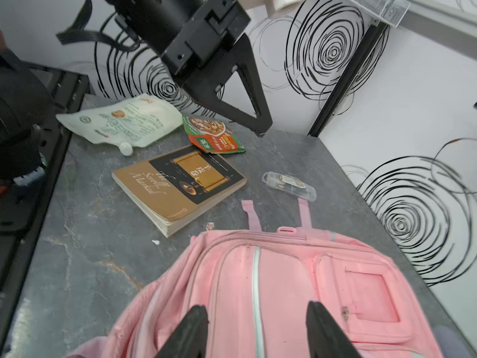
### What is the Euclidean distance from the gripper fingertips to the bag at pixel (x=253, y=274)? (in millimeters) Number only.
209

